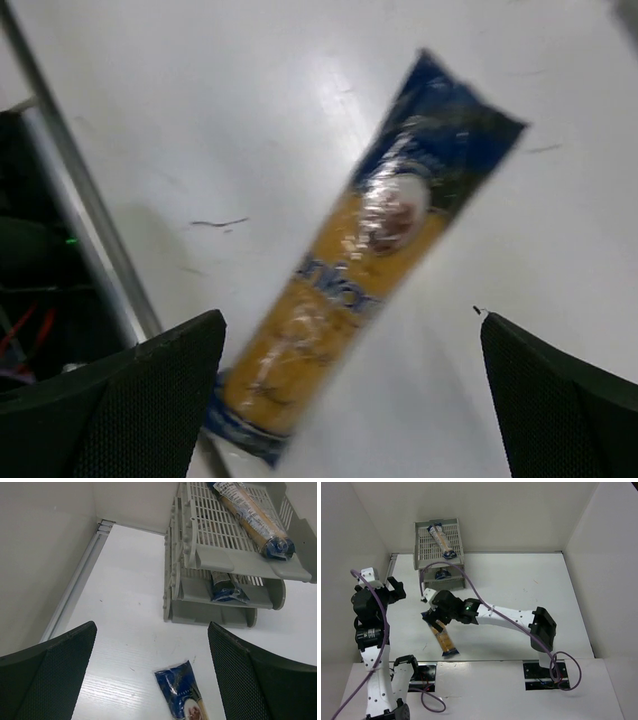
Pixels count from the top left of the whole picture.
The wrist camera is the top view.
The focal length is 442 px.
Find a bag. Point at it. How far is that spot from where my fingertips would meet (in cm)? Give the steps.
Where the fingertips would meet: pixel (351, 321), depth ~ 14.9 cm
Bag: pixel (348, 268), depth ~ 27.6 cm
Forward = object depth - fingertip depth = 27.6 - 14.9 = 12.7 cm
Right of the fingertips ~ -0.7 cm
Down from the fingertips ~ -1.7 cm
Distance = sqrt(forward**2 + right**2 + down**2) = sqrt(12.7**2 + (-0.7)**2 + (-1.7)**2) = 12.8 cm
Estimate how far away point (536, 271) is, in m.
0.305
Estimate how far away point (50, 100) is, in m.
0.312
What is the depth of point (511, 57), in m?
0.305
